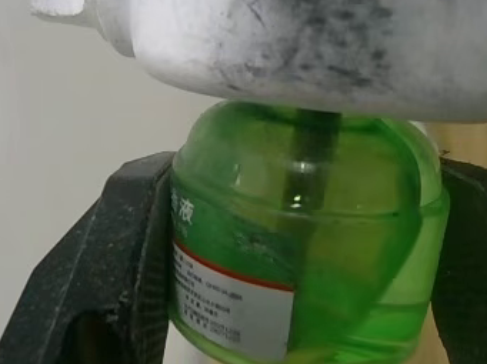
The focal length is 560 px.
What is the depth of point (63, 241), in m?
0.071
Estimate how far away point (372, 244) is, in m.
0.070
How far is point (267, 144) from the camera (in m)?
0.069
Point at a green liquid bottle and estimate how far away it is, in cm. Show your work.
Location: (299, 257)
Edges: (173, 231), (437, 262)
Size in pixels = sqrt((437 - 173)^2 + (262 - 231)^2) = 266 px
True size: about 3.6 cm
Depth = focal length * true size / size in pixels = 560 * 3.6 / 266 = 7.6 cm
